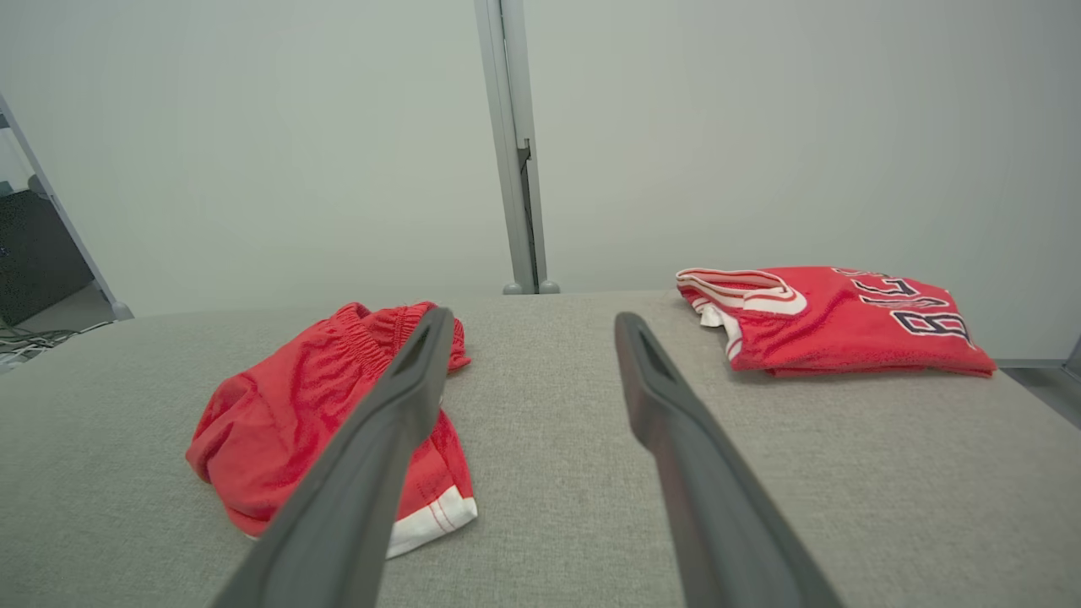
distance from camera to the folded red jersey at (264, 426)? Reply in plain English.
Roughly 23.2 cm.
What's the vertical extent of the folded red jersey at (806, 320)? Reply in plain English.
It stands 5.2 cm high.
